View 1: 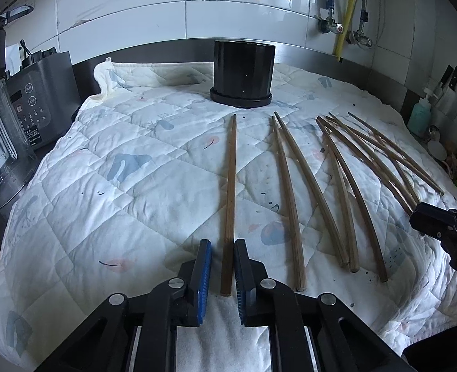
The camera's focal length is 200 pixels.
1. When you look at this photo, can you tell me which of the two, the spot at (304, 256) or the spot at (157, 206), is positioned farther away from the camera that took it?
the spot at (157, 206)
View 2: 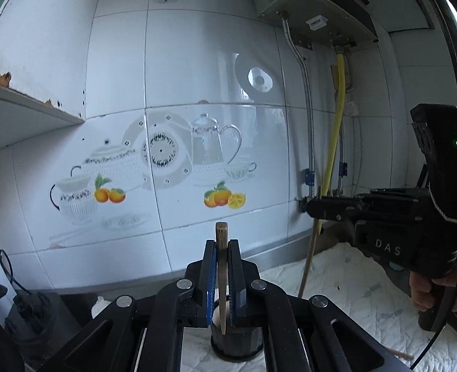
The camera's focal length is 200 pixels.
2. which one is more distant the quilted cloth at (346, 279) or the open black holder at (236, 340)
the quilted cloth
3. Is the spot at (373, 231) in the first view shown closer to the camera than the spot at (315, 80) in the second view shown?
yep
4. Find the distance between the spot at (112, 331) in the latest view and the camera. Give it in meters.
0.047 metres
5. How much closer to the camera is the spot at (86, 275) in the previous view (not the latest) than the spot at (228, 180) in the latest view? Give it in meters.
0.336 metres
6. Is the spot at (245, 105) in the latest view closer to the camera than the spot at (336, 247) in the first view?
nope
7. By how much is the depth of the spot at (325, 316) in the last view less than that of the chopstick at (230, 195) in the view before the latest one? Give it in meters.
0.105 metres
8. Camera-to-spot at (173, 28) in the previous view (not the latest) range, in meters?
0.343 metres
